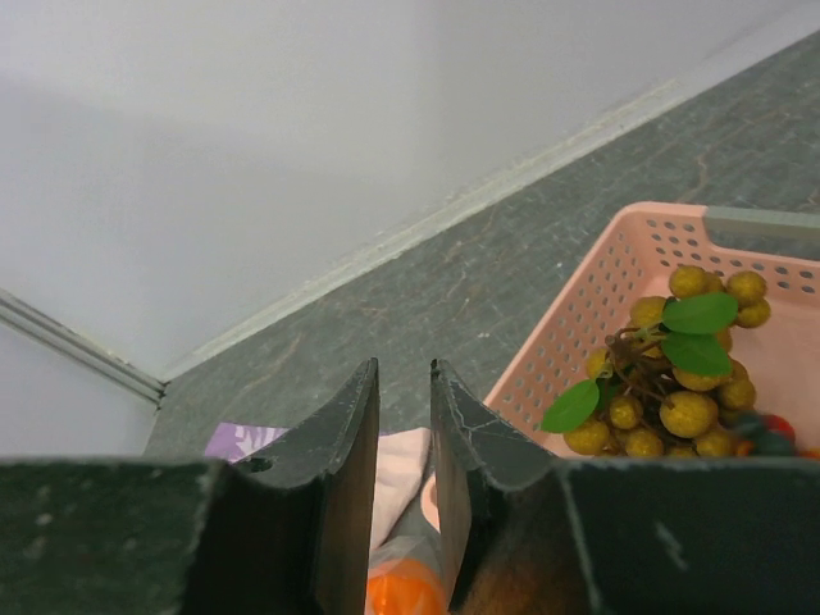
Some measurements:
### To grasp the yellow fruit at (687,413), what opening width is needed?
About 31 millimetres.

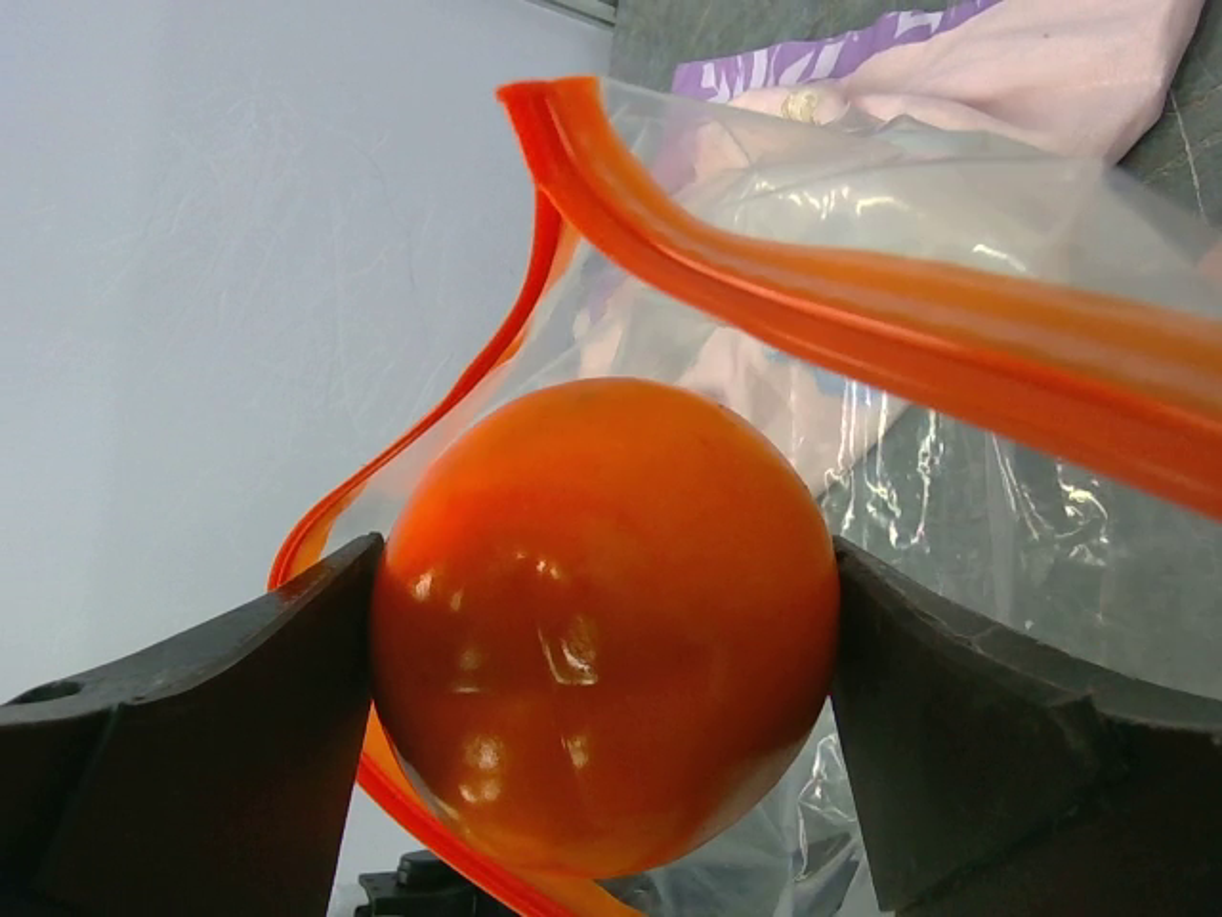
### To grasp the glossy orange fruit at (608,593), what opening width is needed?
About 71 millimetres.

